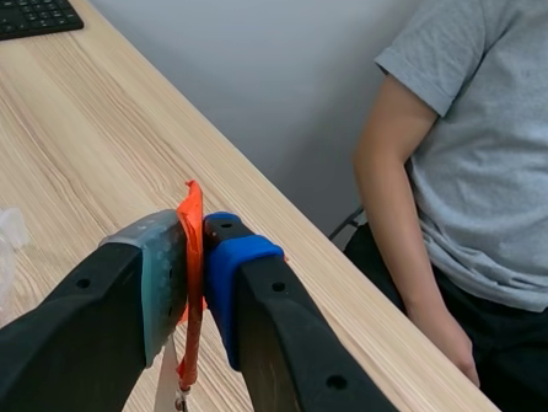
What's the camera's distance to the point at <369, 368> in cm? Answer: About 47.7 centimeters
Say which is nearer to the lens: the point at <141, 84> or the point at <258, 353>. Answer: The point at <258, 353>
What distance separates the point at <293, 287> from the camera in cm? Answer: About 9.1 centimeters
